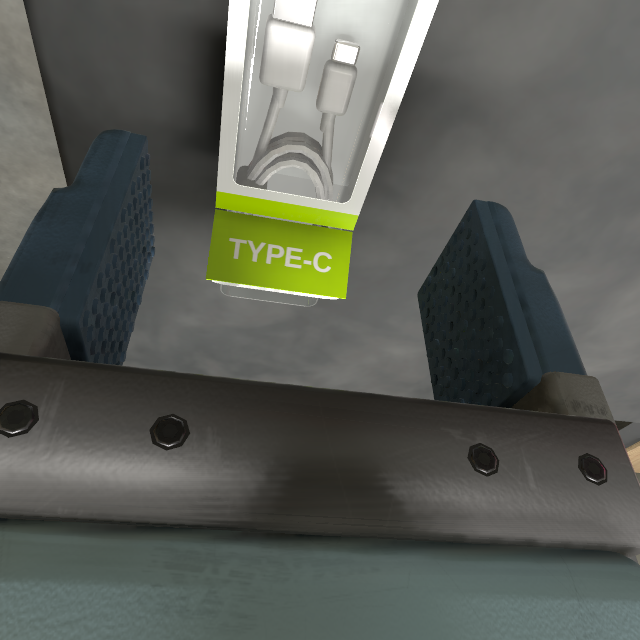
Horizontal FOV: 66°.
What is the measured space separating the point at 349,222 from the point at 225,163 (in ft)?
0.16

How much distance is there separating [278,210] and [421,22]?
7.6 cm

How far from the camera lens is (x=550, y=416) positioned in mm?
77

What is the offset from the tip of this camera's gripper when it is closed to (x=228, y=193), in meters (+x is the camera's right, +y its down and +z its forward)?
(-0.028, -0.020, 0.044)

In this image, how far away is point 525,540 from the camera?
2.52 inches

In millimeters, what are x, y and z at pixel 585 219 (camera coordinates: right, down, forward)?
(119, -45, 218)

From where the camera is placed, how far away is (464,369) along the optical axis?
114 mm

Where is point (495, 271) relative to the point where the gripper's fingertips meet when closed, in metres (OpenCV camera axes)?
(0.042, 0.014, -0.022)

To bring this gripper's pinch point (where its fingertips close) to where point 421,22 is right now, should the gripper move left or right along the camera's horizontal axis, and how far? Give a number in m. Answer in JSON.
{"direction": "right", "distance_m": 0.031}

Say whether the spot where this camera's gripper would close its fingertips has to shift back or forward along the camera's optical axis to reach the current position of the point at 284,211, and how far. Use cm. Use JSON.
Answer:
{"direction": "forward", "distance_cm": 5.0}

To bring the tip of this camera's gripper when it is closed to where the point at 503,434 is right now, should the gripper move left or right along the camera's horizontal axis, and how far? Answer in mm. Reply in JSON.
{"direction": "right", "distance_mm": 31}

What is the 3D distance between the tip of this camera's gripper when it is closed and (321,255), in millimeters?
55

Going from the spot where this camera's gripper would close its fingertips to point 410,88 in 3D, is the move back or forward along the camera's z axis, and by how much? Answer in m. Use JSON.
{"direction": "forward", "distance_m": 0.041}

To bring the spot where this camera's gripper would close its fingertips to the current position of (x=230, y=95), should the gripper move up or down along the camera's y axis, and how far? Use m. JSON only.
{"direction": "up", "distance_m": 0.042}

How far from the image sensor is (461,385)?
0.11 meters

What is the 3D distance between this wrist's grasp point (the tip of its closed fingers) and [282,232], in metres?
0.06

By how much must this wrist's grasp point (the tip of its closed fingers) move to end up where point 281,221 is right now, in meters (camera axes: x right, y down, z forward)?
(-0.010, -0.012, 0.054)

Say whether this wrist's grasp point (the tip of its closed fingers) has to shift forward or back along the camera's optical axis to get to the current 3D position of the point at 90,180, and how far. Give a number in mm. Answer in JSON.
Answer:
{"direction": "back", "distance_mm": 35}

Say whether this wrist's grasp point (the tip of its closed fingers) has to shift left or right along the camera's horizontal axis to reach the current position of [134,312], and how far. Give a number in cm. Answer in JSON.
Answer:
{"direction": "left", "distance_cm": 4.0}

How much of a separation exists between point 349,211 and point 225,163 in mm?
47
